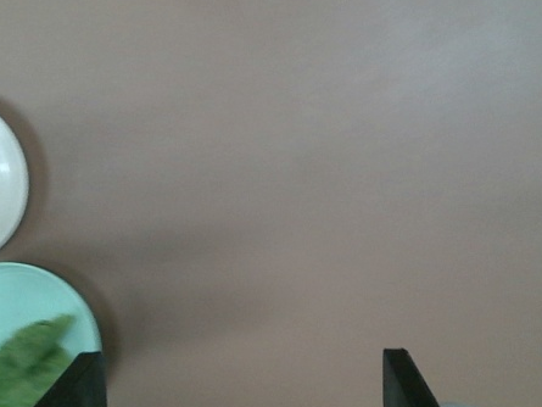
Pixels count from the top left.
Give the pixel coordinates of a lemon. not found
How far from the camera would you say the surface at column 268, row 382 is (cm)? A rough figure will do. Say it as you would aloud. fifty-six centimetres
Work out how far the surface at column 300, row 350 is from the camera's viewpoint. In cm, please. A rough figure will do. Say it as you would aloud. fifty-five centimetres
